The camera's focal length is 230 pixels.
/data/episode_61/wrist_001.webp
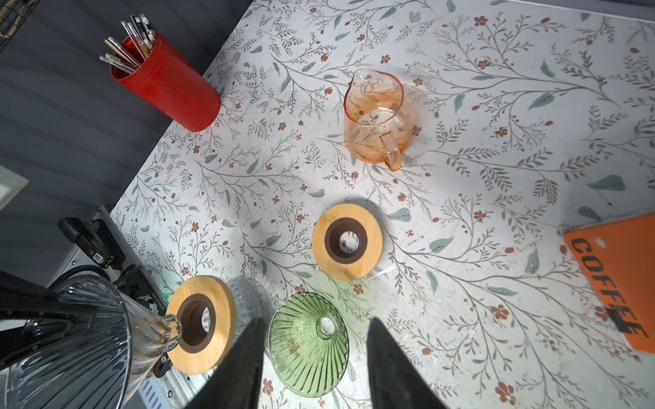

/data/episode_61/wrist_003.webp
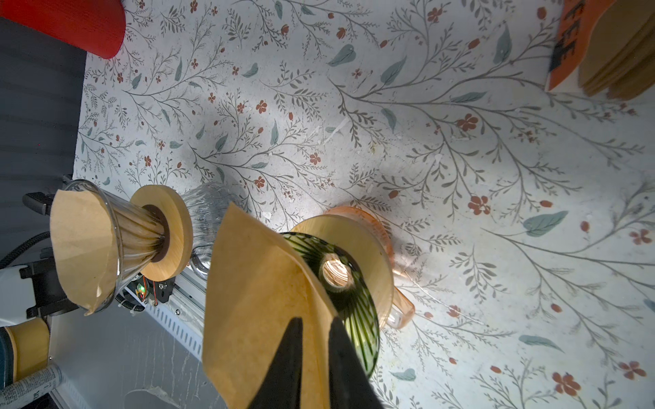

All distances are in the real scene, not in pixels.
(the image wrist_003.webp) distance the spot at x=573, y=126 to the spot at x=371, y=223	0.188 m
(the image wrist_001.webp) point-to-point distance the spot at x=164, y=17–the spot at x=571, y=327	0.806 m
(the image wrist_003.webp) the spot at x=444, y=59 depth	0.227 m
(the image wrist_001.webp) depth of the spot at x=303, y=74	0.455 m
